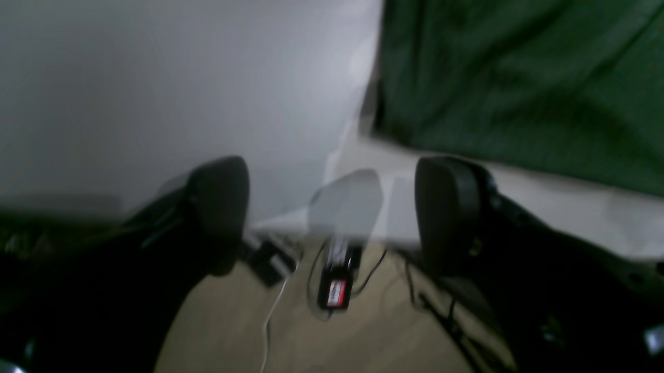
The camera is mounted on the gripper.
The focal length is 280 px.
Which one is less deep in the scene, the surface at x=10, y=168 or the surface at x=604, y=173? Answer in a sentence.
The surface at x=10, y=168 is nearer.
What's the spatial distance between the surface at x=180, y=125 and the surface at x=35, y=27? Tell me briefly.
Best guess: 2.0 in.
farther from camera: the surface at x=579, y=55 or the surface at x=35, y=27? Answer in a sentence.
The surface at x=579, y=55 is the farther one.
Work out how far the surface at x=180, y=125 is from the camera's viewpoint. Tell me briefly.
4.2 in or so.
